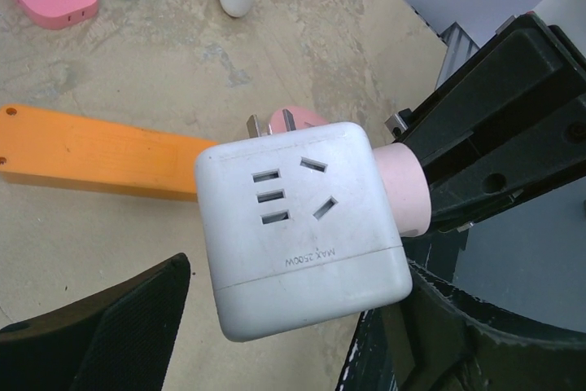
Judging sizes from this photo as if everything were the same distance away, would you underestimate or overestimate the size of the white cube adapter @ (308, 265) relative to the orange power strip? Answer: Overestimate
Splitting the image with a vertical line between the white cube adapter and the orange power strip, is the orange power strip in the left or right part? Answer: Left
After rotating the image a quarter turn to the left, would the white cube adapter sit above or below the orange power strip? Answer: Above
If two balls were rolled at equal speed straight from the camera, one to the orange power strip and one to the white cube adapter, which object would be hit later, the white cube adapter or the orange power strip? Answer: The orange power strip
